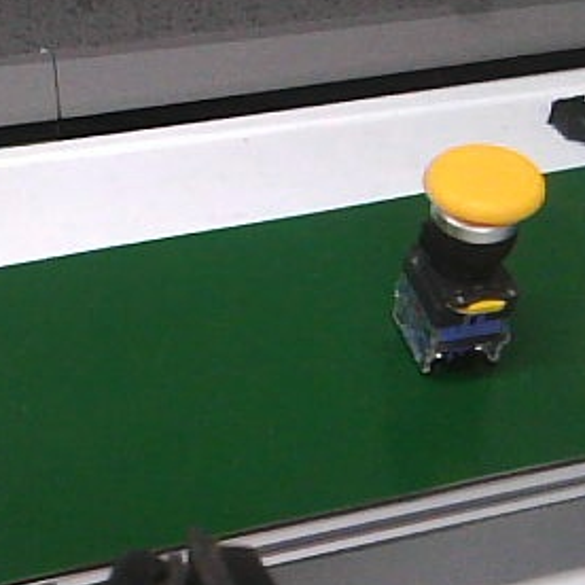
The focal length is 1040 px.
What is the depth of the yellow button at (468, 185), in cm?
30.6
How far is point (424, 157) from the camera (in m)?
0.58
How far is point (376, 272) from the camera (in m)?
0.41
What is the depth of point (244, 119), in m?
0.61
